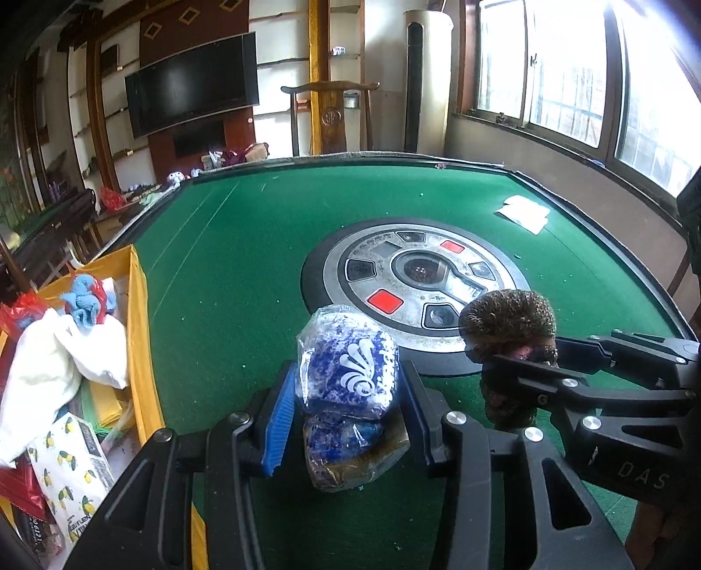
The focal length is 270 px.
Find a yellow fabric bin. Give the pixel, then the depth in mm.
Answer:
[139,307], 177 mm

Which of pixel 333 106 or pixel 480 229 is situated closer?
pixel 480 229

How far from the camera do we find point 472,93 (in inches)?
57.19

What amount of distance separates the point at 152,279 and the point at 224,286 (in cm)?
10.5

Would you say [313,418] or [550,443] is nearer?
[550,443]

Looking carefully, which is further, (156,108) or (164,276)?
(156,108)

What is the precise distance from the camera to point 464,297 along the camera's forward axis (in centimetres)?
21.9

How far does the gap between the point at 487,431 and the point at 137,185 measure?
3049 millimetres

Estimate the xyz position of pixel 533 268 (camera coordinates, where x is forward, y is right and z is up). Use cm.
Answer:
(25.3, 21.1, 3.0)

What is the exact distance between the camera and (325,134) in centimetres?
110.2

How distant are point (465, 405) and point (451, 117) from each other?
2186mm

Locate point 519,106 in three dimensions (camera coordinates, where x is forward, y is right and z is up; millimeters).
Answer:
(1108, 1068, 1178)

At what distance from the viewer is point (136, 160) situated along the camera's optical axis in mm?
1771

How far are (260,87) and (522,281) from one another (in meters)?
2.346

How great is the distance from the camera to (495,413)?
0.109 metres

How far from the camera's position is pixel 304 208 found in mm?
359

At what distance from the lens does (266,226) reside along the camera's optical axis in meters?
0.323

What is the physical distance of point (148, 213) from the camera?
389 mm
